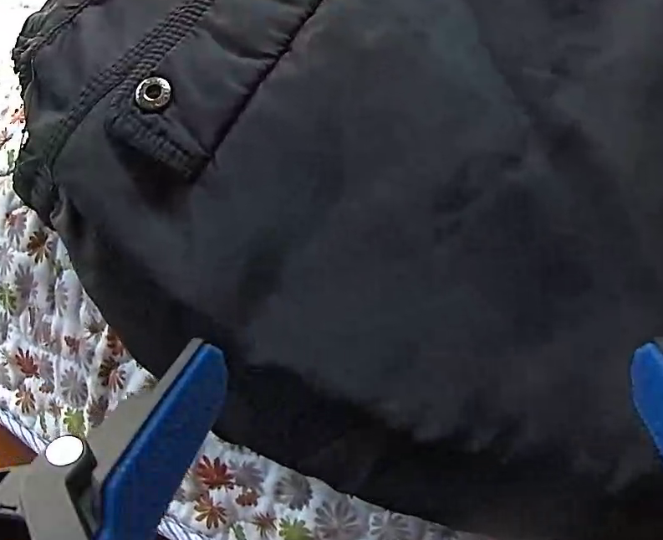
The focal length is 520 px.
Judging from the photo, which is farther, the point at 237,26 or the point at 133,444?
the point at 237,26

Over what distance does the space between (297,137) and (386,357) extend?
2.71 inches

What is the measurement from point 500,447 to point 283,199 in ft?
0.306

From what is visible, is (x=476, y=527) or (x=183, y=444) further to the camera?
(x=476, y=527)

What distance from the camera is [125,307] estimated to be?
16.7 cm

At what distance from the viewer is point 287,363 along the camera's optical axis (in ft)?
0.475

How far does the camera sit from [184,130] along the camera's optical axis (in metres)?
0.154

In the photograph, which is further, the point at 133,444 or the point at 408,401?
the point at 408,401

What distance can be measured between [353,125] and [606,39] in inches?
3.47

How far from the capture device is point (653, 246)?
0.125 m

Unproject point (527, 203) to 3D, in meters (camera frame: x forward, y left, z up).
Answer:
(0.136, -0.055, 0.018)

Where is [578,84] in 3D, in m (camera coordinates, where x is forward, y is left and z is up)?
(0.137, -0.075, 0.057)

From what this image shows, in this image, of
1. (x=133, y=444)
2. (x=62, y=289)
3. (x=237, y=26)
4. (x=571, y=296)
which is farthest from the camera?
(x=62, y=289)

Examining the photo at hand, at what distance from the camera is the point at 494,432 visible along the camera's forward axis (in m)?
0.130

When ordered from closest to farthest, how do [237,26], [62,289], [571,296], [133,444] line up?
1. [133,444]
2. [571,296]
3. [237,26]
4. [62,289]

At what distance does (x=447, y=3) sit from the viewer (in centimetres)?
15.1

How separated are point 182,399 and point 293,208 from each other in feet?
0.228

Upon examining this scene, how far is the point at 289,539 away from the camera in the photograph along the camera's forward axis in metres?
0.174

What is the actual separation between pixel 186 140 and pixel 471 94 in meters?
0.089

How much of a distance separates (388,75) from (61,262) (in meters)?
0.159

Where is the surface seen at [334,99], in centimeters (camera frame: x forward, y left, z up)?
(15.0, 0.0, 5.1)

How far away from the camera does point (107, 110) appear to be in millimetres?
156

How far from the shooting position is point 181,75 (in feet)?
0.517
